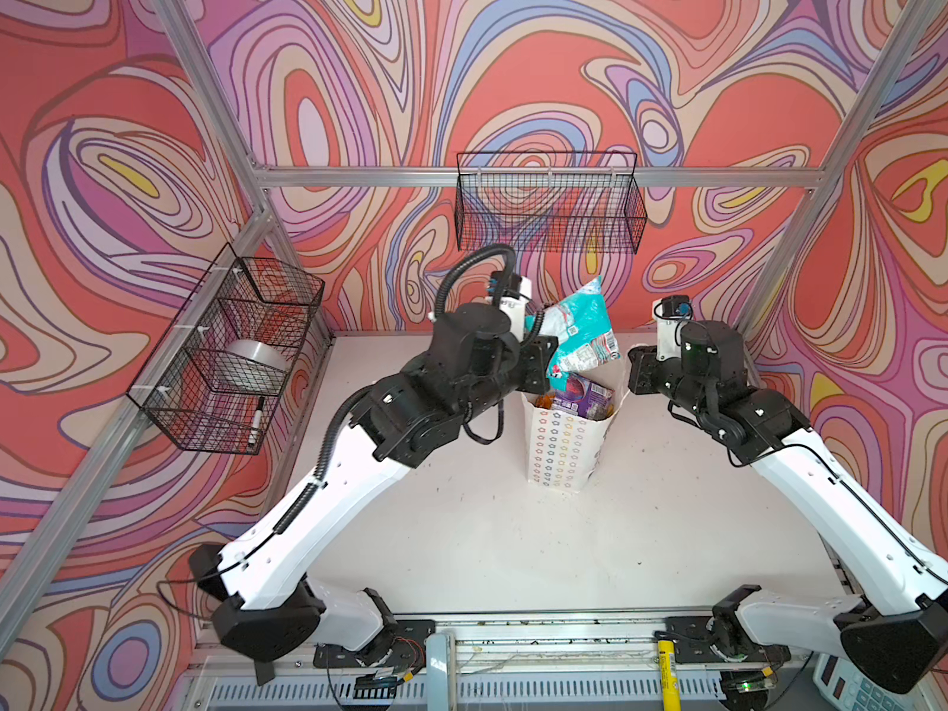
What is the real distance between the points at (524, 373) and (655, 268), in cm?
76.1
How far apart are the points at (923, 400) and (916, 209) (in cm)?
31.8
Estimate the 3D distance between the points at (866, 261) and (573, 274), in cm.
61.0
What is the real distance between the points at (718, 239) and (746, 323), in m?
0.303
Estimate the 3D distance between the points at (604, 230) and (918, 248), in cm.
58.3
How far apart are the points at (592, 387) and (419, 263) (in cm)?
57.0
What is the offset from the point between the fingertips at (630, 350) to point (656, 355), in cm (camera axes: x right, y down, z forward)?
1.0, 1.4, -10.6
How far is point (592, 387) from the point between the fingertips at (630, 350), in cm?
14.1
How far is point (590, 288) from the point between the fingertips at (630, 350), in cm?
16.3
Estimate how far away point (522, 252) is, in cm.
110.1
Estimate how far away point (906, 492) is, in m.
0.745
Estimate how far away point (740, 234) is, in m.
1.063
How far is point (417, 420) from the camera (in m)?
0.394
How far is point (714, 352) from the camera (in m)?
0.505
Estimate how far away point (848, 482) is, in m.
0.449
